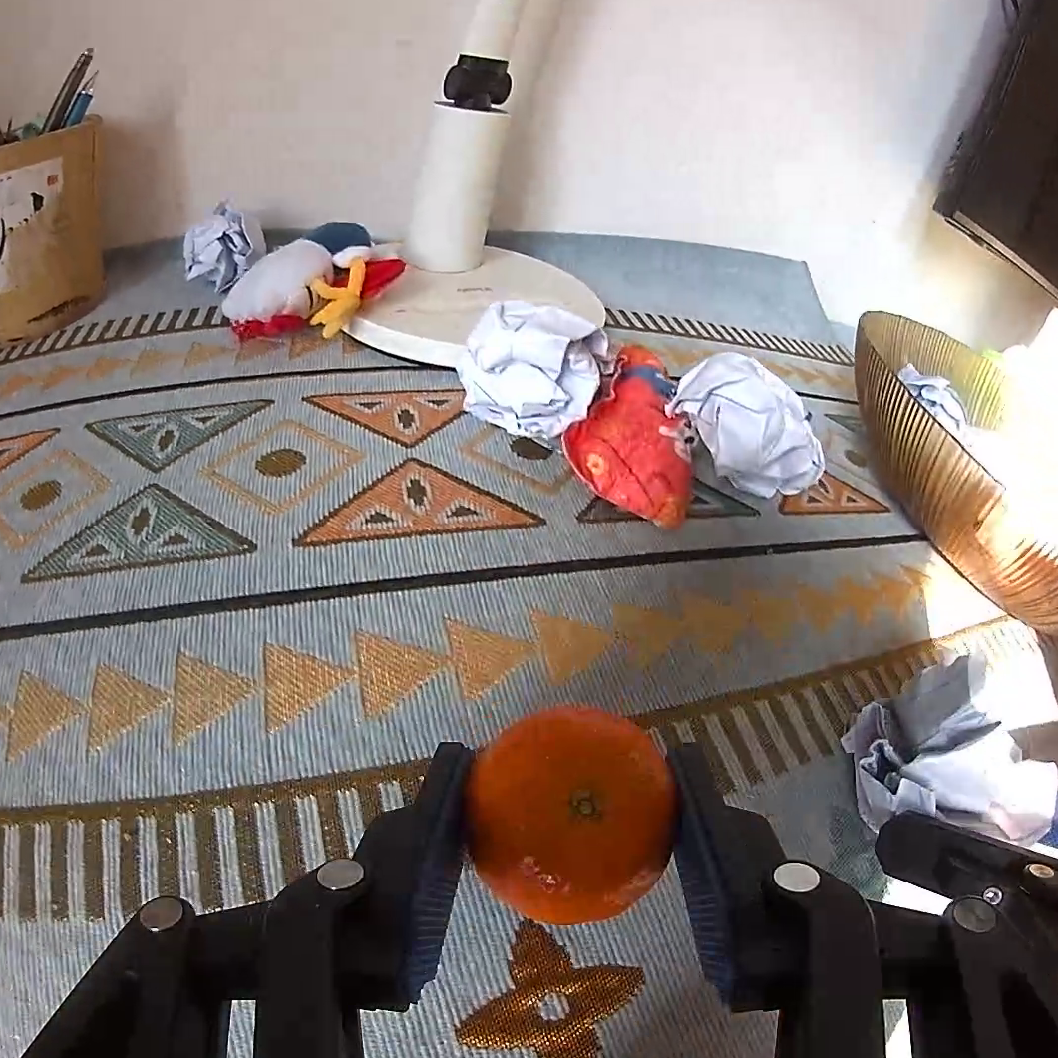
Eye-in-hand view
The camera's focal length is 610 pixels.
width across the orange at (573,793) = 3.6cm
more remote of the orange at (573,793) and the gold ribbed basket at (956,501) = The gold ribbed basket
